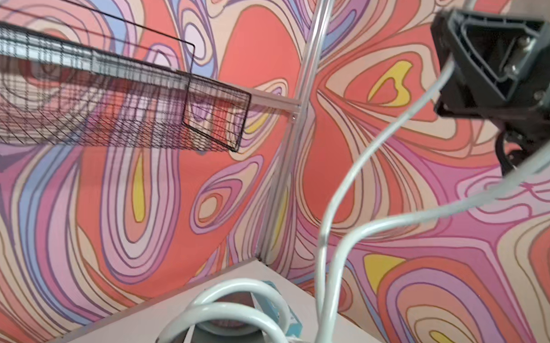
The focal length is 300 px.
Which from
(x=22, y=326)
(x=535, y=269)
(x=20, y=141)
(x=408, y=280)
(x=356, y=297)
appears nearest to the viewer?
(x=20, y=141)

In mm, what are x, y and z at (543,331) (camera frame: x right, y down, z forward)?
(491, 283, 630)

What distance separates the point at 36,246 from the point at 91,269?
0.11m

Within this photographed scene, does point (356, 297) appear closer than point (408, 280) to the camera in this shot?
No

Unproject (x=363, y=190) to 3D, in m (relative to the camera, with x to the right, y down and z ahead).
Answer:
(0.216, 0.048, 0.807)

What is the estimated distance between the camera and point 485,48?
289mm

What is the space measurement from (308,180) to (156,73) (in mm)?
536

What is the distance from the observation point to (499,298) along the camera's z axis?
664mm

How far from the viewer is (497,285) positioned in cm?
66.5

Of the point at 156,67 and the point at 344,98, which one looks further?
the point at 344,98

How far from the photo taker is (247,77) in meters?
0.72

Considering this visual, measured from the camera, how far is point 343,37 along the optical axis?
83.8cm

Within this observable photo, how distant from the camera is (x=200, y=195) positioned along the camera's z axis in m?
0.70

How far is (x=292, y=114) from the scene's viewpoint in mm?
886

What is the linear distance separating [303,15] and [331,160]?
35.4 cm

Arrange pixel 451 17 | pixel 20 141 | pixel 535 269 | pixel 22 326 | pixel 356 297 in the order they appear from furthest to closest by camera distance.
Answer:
pixel 356 297 > pixel 535 269 > pixel 22 326 > pixel 20 141 > pixel 451 17

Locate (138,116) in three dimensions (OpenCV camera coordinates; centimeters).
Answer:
(-24.9, -9.3, 52.4)

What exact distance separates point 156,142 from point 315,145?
0.47 m

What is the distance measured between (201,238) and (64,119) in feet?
1.37

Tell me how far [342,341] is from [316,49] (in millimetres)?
686

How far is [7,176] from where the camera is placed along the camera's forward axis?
0.38 metres

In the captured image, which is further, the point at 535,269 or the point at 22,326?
the point at 535,269

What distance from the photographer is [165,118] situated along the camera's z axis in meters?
0.57
